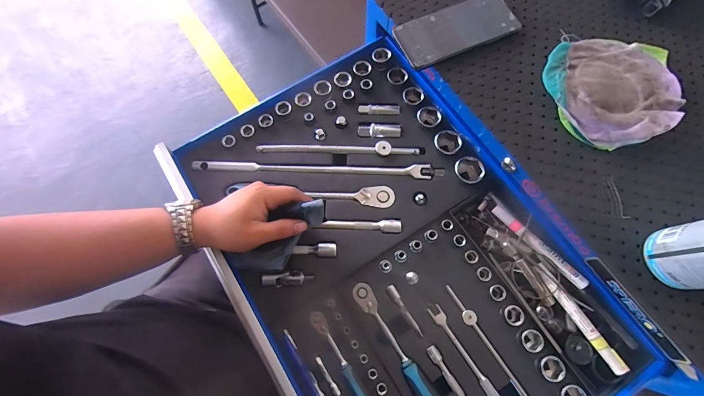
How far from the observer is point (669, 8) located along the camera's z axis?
43.3 cm

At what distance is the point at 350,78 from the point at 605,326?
1.590 ft

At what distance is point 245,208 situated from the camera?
1.200 ft

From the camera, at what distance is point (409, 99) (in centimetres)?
50.4

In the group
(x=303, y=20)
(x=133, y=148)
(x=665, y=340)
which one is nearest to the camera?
(x=665, y=340)

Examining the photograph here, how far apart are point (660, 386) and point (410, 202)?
356 millimetres

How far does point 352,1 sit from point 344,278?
1.10 m

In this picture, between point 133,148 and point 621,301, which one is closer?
point 621,301

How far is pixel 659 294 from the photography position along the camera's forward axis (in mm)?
340

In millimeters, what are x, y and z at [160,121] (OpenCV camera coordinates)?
(-969, -387, 1618)

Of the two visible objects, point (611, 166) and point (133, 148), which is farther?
point (133, 148)

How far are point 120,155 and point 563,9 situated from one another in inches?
71.70

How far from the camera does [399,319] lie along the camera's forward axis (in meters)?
0.42

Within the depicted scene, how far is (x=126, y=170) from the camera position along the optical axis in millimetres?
1575

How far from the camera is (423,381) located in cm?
39.3

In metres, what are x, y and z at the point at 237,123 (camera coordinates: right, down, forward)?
(-0.176, -0.116, 0.494)

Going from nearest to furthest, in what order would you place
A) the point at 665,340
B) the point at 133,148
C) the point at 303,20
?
1. the point at 665,340
2. the point at 303,20
3. the point at 133,148

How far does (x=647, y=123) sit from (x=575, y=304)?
0.749 ft

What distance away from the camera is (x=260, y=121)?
0.50m

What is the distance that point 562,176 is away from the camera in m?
0.38

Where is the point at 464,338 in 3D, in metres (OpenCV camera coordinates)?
(0.143, 0.179, 0.406)

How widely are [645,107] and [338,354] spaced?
48.2cm

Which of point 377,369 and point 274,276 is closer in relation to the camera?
point 377,369
